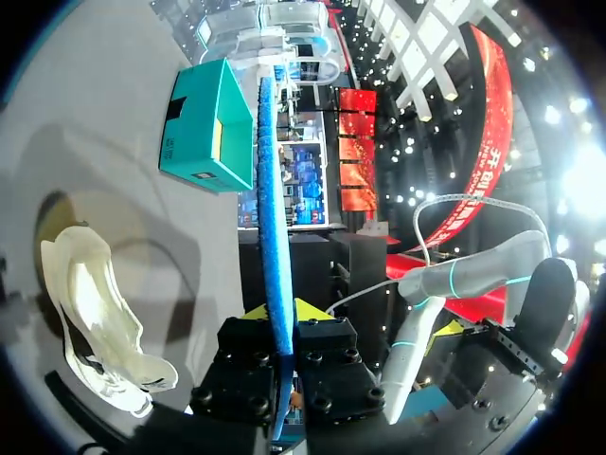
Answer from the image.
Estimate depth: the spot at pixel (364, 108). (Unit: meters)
Around 6.3m.

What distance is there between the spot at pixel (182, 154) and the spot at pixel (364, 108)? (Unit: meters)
Best guess: 7.8m.

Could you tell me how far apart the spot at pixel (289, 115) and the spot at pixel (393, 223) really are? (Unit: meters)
They're about 5.1m apart.

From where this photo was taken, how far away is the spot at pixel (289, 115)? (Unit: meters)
I'd estimate 5.8m.

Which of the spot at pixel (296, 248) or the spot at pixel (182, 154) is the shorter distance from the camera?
The closer one is the spot at pixel (182, 154).

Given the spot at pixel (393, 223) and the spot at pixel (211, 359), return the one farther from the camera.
The spot at pixel (393, 223) is deeper.

